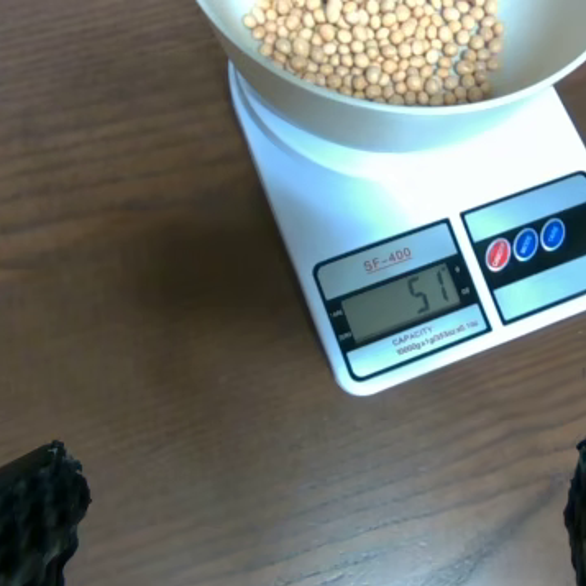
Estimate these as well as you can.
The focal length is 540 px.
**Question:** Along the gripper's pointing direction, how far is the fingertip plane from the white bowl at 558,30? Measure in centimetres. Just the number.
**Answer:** 16.8

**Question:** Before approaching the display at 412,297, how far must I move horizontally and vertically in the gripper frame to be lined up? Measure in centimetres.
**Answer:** right by 3.7, then down by 3.4

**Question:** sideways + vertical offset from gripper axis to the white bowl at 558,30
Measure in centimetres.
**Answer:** right by 9.2, then up by 7.5

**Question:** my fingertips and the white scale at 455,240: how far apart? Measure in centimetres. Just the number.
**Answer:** 17.1

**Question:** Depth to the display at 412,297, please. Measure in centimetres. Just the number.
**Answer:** 23.9

